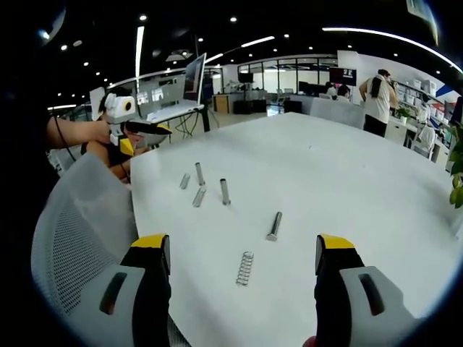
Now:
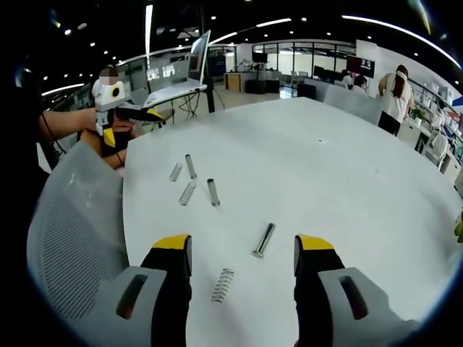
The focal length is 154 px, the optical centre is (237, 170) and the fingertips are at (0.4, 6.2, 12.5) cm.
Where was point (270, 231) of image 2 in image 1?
[278, 218]
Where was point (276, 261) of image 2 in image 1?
[288, 241]
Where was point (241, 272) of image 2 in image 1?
[259, 254]
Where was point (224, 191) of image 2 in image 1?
[233, 192]
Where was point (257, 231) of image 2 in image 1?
[267, 220]
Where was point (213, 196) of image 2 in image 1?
[225, 196]
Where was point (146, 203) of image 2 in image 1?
[159, 208]
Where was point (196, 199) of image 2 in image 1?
[207, 201]
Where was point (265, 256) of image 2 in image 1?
[278, 238]
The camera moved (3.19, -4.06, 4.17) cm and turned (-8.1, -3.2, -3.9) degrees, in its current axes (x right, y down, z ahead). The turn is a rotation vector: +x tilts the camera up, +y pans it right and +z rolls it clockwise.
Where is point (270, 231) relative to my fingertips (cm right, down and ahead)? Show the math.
Match in image 1: (278, 218)
Lens distortion: small
Without the rotation = (278, 218) rotated by (8.1, 3.2, 3.9) degrees = (283, 198)
Disparity in y = 198 − 231 = -33 px
Pixels from centre = 198 − 170 = 28 px
Depth = (focal length × move down − pixels from centre × move ahead) / disparity = (154 × (-4.06) − 28 × 4.17) / (-33) = (-625.24 − 116.76) / (-33) = -742 / (-33) = 22.5 cm
Right of the camera ≈ 5.1 cm
Down from the camera ≈ 9.7 cm
From the fingertips = (right, down, depth) − fingertips = (5.1, 9.7, 22.5) − (0.4, 6.2, 12.5) = (4.7, 3.5, 10.0) cm
Would the fingertips close on that exact spot? no
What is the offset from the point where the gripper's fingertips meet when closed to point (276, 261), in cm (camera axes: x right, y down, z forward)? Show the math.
Match in image 1: (288, 241)
Lens distortion: too large to triangulate
Depth by eye ≈ 18.5 cm
Right of the camera ≈ 5.5 cm
Down from the camera ≈ 12.9 cm
From the fingertips = (right, down, depth) − fingertips = (5.5, 12.9, 18.5) − (0.4, 6.2, 12.5) = (5.1, 6.7, 6.0) cm
Would the fingertips close on that exact spot? no
